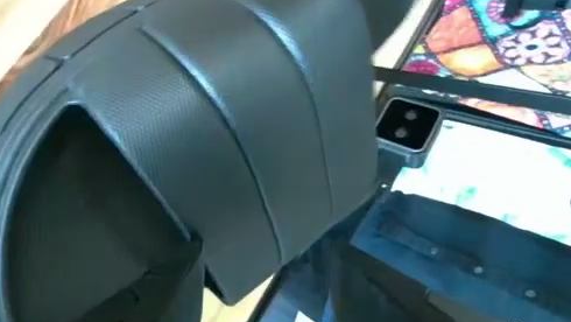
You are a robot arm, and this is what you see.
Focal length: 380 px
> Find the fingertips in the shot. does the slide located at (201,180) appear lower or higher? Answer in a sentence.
In the shot, the slide located at (201,180) appears higher than the fingertips.
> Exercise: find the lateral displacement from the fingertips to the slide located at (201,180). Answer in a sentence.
The left/right displacement of the slide located at (201,180) relative to the tool tip is 21 mm left.
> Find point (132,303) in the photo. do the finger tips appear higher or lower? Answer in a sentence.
The finger tips are higher in the photo.
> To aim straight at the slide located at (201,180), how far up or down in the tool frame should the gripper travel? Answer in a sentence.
Looking through the wrist camera, the vertical separation between the gripper's forward line and the slide located at (201,180) is 22 mm up.
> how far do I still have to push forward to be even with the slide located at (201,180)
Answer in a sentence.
To be level with the slide located at (201,180), the gripper must still advance 7 mm.
